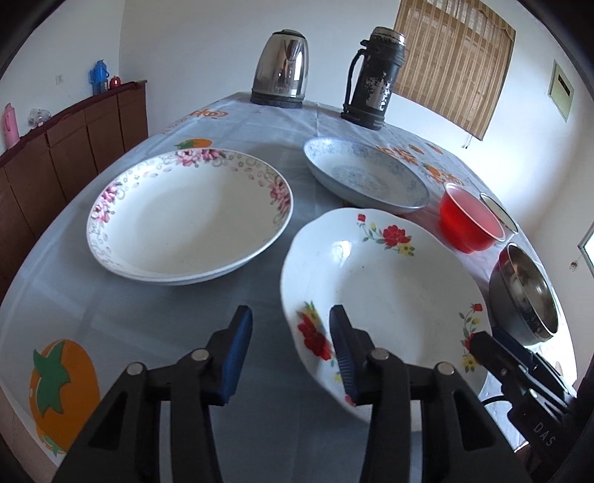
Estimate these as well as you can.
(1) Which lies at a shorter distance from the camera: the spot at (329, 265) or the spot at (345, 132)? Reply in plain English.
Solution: Out of the spot at (329, 265) and the spot at (345, 132), closest to the camera is the spot at (329, 265).
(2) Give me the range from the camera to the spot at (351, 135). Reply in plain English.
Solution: The spot at (351, 135) is at a depth of 0.452 m.
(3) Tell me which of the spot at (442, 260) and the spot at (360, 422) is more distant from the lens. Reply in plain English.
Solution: Of the spot at (442, 260) and the spot at (360, 422), the more distant from the viewpoint is the spot at (442, 260).
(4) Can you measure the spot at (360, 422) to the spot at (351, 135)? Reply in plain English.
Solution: Measured in 3D, the distance from the spot at (360, 422) to the spot at (351, 135) is 0.517 m.
